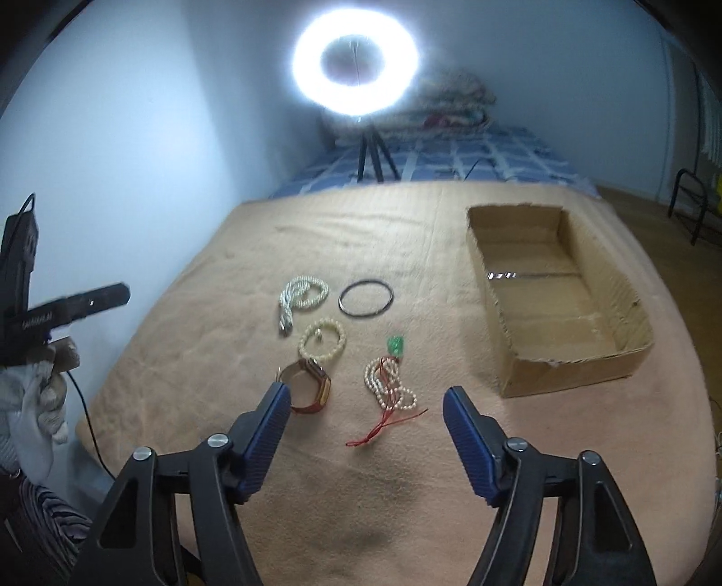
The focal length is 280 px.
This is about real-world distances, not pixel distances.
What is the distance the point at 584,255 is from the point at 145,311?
0.806 meters

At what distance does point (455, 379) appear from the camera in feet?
0.830

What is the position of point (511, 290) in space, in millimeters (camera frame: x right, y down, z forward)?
(183, -29, 306)

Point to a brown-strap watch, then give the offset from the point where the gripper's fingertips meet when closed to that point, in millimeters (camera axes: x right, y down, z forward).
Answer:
[312, 385], offset (-55, 40, 154)

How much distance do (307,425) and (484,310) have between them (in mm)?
229

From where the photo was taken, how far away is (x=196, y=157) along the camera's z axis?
0.539m

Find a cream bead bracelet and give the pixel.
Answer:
(322, 345)

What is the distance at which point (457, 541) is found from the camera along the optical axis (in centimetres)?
15.2

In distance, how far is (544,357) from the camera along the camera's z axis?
9.15 inches

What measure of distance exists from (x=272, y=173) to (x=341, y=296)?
0.719 metres

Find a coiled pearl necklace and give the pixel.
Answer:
(301, 300)

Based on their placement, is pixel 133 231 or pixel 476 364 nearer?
pixel 476 364

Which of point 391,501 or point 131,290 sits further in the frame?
point 131,290

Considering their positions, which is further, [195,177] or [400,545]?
[195,177]

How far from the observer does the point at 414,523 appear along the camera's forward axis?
0.171 metres

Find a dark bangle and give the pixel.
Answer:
(366, 299)

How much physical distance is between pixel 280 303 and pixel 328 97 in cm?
50.7

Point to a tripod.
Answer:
[357, 59]

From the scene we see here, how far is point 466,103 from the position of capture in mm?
823

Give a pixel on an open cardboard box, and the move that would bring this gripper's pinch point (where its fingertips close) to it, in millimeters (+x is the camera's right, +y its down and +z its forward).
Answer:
(555, 306), offset (227, -44, 144)

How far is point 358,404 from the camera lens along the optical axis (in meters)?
0.258

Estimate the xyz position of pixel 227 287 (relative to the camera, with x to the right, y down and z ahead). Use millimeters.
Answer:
(-241, -46, 454)

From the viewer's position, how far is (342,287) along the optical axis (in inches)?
15.10
